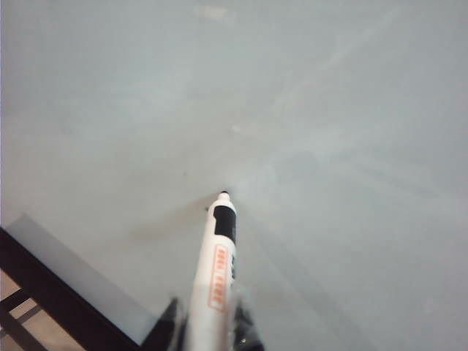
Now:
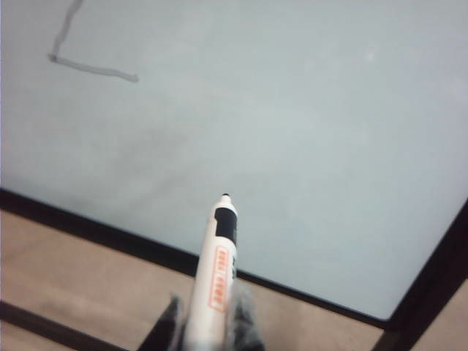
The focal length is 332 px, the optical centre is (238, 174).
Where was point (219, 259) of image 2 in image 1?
moved
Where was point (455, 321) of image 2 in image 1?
out of view
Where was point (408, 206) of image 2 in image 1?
out of view
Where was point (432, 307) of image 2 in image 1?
out of view
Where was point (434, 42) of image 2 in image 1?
out of view
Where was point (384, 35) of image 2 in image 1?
out of view
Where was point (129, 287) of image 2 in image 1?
out of view
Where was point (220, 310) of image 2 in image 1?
moved
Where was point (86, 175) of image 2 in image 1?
out of view
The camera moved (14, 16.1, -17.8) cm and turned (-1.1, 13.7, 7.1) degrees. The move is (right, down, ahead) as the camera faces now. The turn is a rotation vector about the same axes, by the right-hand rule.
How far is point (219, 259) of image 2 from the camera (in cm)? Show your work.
Same point in image 1: it moved, so can't triangulate
Depth ≈ 12.0 cm
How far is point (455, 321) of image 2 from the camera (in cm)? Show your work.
Same point in image 1: out of view, so can't triangulate
Depth ≈ 124.6 cm
